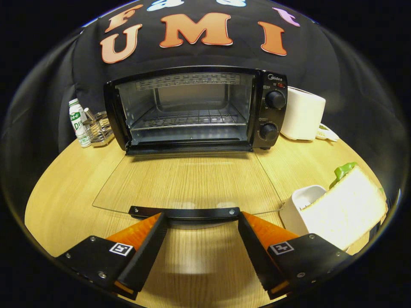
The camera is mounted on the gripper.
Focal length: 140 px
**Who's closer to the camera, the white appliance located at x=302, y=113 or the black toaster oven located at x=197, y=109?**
white appliance

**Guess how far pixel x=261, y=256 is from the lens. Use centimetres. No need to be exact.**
6

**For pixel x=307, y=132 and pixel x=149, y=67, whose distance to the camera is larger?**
pixel x=149, y=67

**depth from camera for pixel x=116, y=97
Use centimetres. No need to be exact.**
20

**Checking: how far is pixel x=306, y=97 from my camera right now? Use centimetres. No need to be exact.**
25

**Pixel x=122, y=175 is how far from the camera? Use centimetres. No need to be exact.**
24

